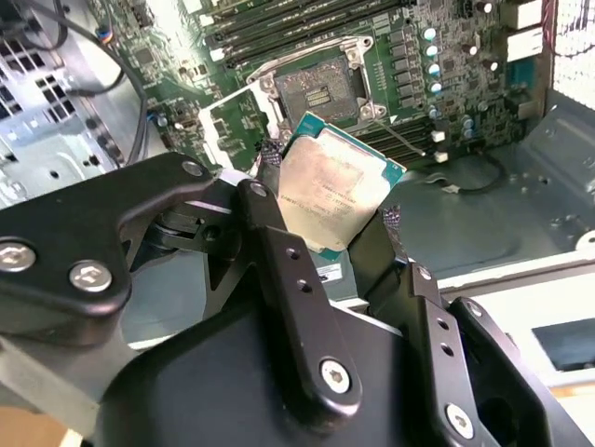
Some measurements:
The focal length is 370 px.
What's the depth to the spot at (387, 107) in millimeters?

approx. 306 millimetres

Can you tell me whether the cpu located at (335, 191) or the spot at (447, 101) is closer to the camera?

the cpu located at (335, 191)

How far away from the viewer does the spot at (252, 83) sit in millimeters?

approx. 294 millimetres

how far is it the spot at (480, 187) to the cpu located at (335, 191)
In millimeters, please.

approx. 199 millimetres

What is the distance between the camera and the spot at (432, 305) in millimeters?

approx. 100 millimetres

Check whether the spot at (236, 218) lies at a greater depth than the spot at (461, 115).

no

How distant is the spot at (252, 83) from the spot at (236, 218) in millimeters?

approx. 215 millimetres

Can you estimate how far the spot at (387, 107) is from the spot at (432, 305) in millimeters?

approx. 241 millimetres

